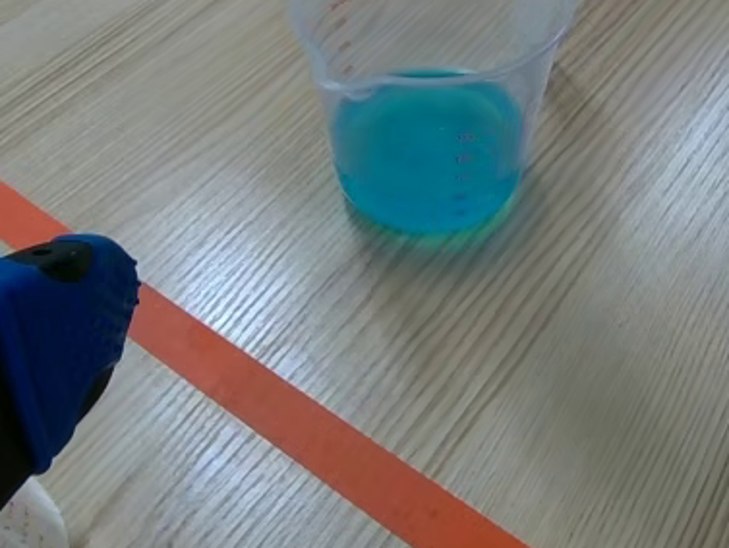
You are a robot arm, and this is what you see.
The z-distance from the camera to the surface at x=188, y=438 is 24.7 cm.
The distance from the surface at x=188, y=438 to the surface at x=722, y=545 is 16.2 cm.
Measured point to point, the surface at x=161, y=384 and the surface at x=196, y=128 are 12.7 cm apart.
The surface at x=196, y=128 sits 33.5 cm from the camera.
